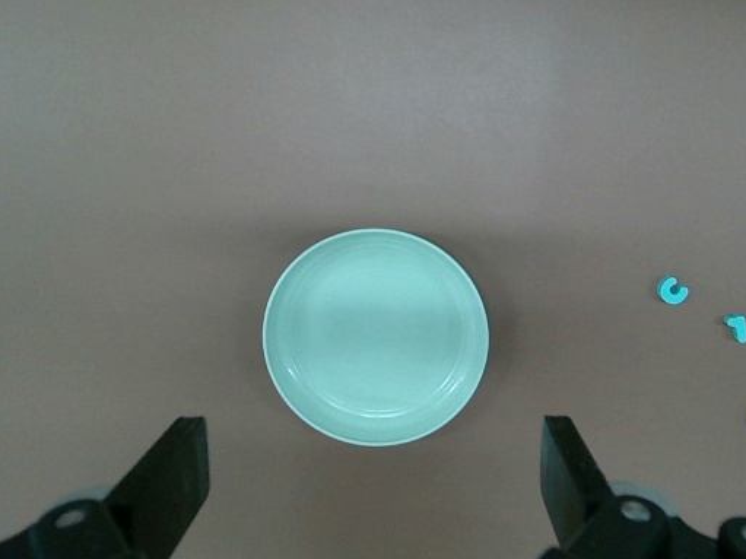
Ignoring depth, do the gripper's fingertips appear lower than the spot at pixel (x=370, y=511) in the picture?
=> no
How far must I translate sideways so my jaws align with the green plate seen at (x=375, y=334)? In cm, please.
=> 2.3 centimeters left
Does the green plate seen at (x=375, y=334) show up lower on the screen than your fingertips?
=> no
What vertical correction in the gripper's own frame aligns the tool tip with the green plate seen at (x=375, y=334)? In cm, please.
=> 7.8 centimeters down
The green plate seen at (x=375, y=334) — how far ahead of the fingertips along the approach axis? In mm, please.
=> 347 millimeters
